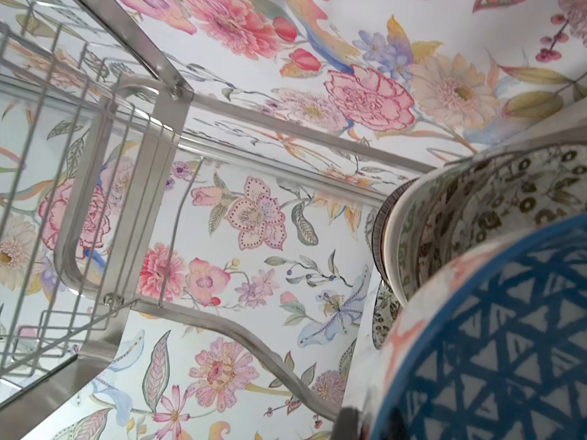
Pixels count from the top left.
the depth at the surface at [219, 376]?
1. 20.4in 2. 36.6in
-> 2. 36.6in
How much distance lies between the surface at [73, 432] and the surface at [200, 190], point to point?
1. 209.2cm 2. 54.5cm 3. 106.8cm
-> 2. 54.5cm
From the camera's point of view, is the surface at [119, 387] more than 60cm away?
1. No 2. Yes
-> 2. Yes
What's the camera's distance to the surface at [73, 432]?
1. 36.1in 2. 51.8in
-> 1. 36.1in
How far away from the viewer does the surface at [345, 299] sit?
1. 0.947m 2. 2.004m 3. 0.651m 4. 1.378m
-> 1. 0.947m
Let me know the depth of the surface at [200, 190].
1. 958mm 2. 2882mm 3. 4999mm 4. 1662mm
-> 1. 958mm
